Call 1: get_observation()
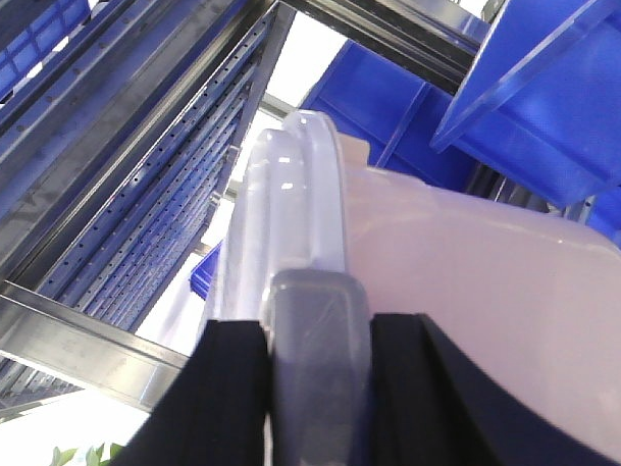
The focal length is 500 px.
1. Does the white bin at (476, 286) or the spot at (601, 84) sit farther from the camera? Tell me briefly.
the spot at (601, 84)
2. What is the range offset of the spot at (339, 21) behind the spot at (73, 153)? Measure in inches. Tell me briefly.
Roughly 10.4 inches.
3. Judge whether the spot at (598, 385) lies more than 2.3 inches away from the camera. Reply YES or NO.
YES
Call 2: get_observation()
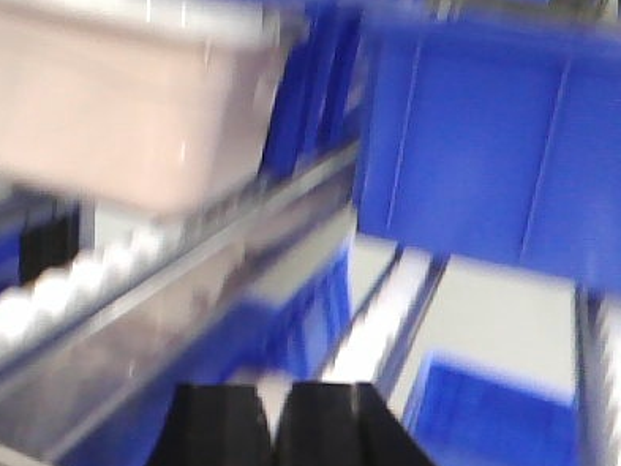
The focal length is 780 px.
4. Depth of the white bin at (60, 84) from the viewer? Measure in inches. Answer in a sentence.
The depth is 20.6 inches.
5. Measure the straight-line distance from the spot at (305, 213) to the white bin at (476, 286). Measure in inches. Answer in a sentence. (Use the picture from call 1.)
It's about 2.5 inches.
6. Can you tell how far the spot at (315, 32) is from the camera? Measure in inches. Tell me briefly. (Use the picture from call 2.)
About 26.7 inches from the camera.
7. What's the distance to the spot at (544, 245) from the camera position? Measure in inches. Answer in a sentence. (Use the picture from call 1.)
I'd estimate 6.4 inches.
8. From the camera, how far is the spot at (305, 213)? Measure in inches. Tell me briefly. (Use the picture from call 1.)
Somewhere near 4.6 inches.
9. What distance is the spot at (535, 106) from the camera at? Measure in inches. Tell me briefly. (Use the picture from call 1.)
Around 16.9 inches.
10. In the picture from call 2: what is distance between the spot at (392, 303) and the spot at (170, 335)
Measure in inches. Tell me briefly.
7.4 inches
